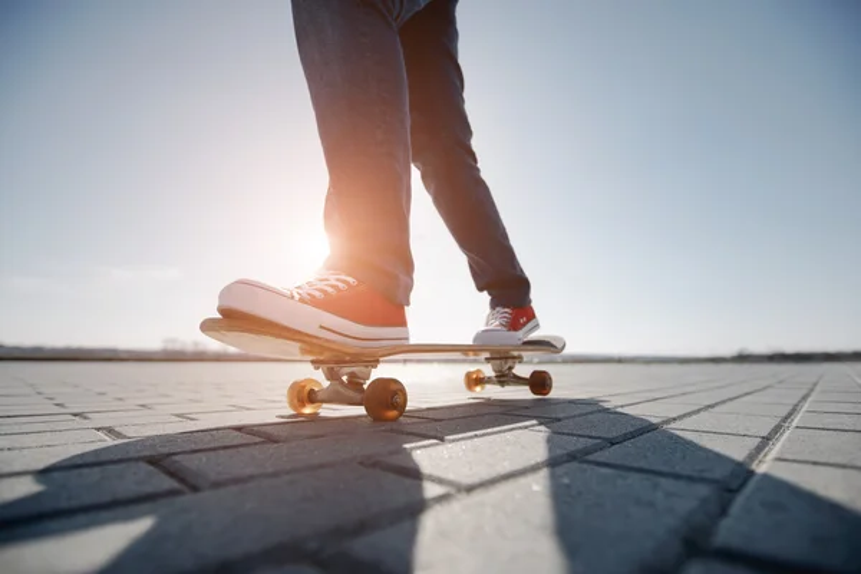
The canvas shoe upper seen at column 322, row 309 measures 82 mm across.
